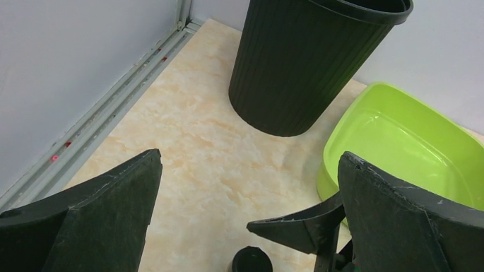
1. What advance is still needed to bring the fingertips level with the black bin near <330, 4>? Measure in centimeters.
Around 25.1 cm
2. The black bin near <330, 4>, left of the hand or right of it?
Right
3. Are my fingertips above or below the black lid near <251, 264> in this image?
Above
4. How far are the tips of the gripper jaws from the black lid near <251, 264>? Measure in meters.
Around 0.182 m
